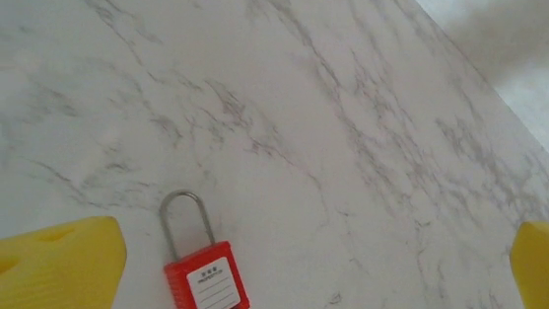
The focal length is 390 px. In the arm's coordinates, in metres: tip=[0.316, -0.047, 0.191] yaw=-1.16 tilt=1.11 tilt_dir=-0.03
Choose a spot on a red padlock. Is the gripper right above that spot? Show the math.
Red padlock: pixel (204, 278)
Where the gripper would land: (114, 269)
Gap right in the picture ≈ 0.046 m
Gap up in the picture ≈ -0.004 m
Picture right, in the arm's axes = (cos(yaw), sin(yaw)) = (cos(-1.16), sin(-1.16)) = (0.399, -0.917)
Picture up, in the arm's axes = (-sin(yaw), cos(yaw)) = (0.917, 0.399)
Move = gap right × picture right + gap up × picture up = 0.046 × (0.399, -0.917) + (-0.004) × (0.917, 0.399) = (0.015, -0.044) m
Target = tip + move = (0.316, -0.047) + (0.015, -0.044) = (0.331, -0.091) m
Distance to move = √(0.015² + (-0.044)²) = 0.046 m
Lined up (within 0.02 m)? 0.046 ≥ 0.02, so no
